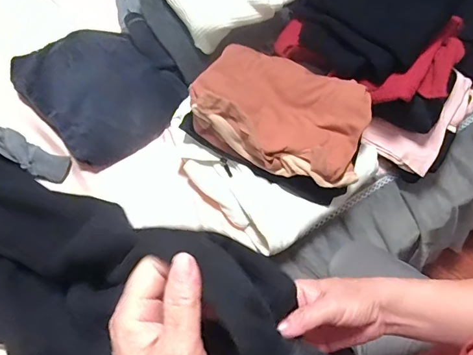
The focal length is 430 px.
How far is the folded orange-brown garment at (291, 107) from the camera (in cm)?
71.2
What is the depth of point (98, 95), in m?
0.820
